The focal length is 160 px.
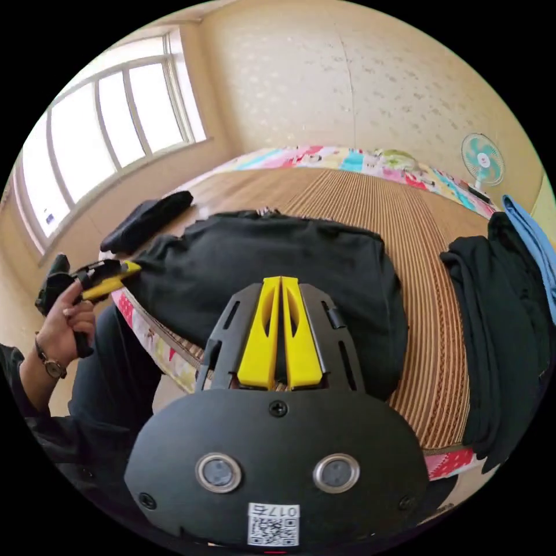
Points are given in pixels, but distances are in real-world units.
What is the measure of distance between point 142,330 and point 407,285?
0.40 meters

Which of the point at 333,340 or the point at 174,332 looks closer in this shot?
the point at 333,340

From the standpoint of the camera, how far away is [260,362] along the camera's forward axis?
0.07 metres

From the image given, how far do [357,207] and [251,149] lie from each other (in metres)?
1.45

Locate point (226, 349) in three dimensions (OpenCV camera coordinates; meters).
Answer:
(-0.024, 0.030, 0.069)

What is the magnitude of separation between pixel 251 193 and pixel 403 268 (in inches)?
17.86

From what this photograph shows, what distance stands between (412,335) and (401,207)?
0.34 m

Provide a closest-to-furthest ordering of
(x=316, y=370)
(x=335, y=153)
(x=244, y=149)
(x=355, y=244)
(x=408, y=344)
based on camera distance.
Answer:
(x=316, y=370), (x=408, y=344), (x=355, y=244), (x=335, y=153), (x=244, y=149)

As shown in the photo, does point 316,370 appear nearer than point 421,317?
Yes

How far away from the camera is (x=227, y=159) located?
1.28 m

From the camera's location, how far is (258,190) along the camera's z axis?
18.17 inches

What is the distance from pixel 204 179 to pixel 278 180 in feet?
1.73

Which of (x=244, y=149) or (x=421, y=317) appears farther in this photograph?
(x=244, y=149)

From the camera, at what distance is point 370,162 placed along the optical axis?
622 mm

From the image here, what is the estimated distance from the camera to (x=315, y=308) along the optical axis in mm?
91

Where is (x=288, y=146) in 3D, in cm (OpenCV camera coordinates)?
(8.1, -113.0, 105.3)

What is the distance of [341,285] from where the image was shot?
18.5 cm

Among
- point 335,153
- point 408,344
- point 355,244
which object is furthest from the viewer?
point 335,153

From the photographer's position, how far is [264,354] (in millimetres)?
68

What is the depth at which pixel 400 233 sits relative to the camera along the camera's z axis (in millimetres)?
254

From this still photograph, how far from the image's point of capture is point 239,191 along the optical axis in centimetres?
48.4

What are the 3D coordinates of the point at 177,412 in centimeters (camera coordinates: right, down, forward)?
(-3.4, 4.3, 3.8)

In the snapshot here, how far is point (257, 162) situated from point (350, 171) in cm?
55.4
